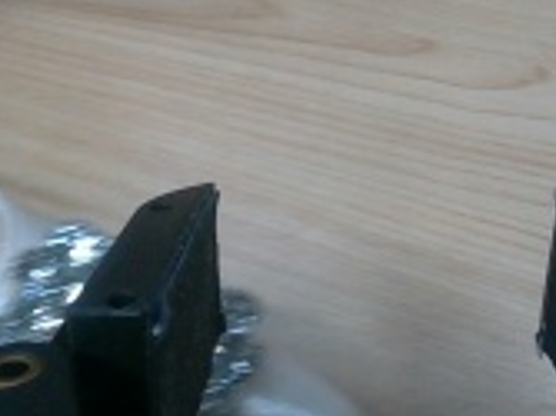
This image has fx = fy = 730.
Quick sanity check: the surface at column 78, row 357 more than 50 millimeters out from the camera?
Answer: yes
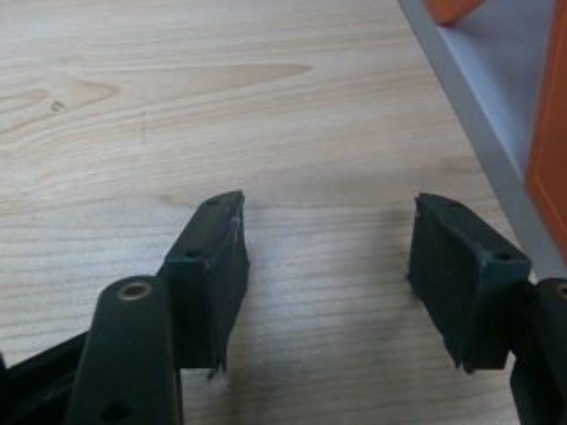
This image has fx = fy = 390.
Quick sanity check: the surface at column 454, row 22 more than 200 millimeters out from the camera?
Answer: no
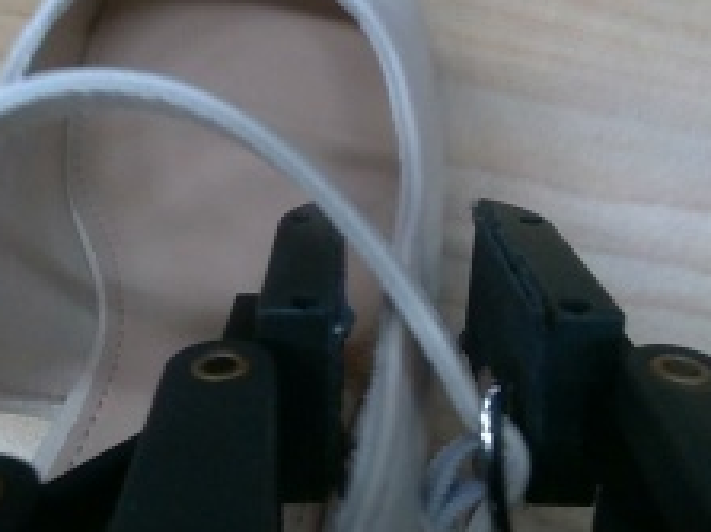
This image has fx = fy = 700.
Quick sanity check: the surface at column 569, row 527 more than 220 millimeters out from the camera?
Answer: no
